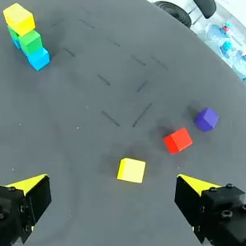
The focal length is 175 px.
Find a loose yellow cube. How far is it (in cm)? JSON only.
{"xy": [131, 170], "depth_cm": 22.9}
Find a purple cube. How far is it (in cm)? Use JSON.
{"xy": [206, 119], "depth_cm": 28.2}
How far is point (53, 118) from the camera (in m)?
0.26
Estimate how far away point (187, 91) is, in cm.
33.1
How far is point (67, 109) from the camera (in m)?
0.27
